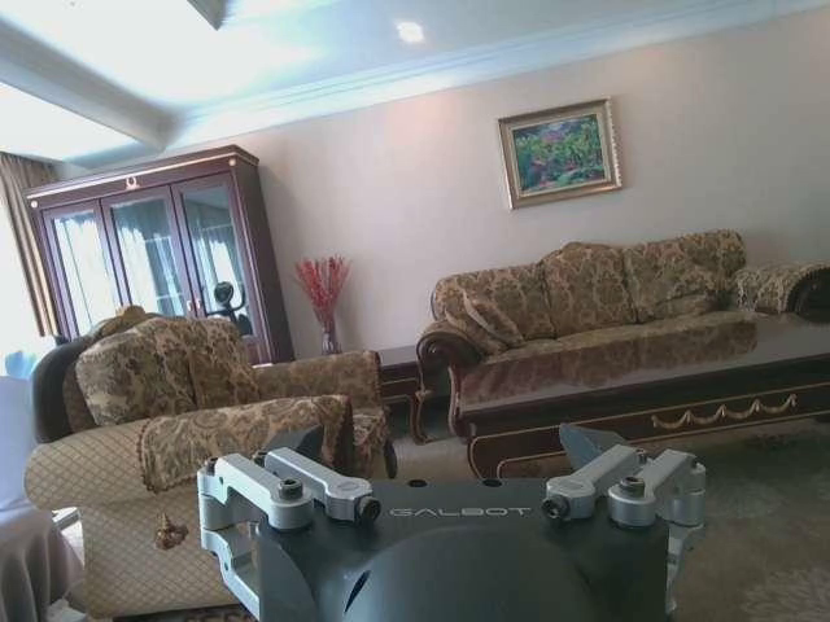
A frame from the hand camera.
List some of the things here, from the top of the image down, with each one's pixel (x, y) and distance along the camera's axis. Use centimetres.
- framed painting: [567, 152]; 356.8 cm
- beige curtain: [17, 174]; 343.9 cm
- wooden glass cabinet: [188, 235]; 340.7 cm
- red dried flower: [322, 280]; 368.3 cm
- floral cushion: [663, 281]; 318.9 cm
- floral cushion: [585, 283]; 334.8 cm
- floral cushion: [518, 292]; 336.9 cm
- floral sofa: [599, 310]; 331.4 cm
- floral cushion: [496, 323]; 294.2 cm
- glass vase: [330, 344]; 360.1 cm
- dark wooden coffee table: [764, 369]; 158.9 cm
- floral cushion: [139, 372]; 163.6 cm
- floral cushion: [222, 375]; 197.2 cm
- wooden side table: [401, 377]; 296.9 cm
- floral sofa: [127, 411]; 157.1 cm
- floral cushion: [171, 450]; 142.6 cm
- white cloth: [38, 566]; 162.4 cm

